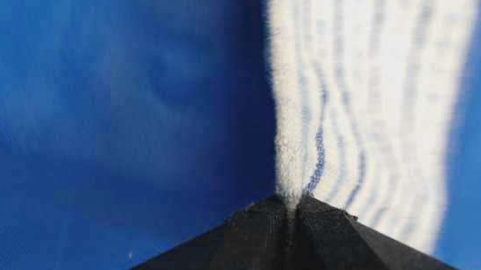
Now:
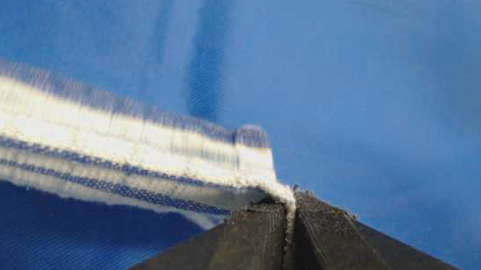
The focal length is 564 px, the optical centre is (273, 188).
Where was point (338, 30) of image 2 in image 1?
out of view
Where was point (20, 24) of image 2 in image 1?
out of view
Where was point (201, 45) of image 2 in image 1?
out of view
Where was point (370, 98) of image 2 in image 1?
out of view
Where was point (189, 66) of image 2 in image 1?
out of view
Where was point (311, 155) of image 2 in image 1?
out of view
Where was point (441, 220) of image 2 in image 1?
out of view
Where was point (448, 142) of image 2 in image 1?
out of view
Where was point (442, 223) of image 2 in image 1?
out of view
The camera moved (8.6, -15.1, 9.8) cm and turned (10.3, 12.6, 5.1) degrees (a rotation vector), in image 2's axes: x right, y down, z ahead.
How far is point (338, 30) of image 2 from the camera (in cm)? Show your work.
In image 1: out of view, so can't triangulate
Estimated depth ~ 30.4 cm
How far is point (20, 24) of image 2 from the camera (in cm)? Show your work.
In image 1: out of view, so can't triangulate
Estimated depth ~ 24.3 cm
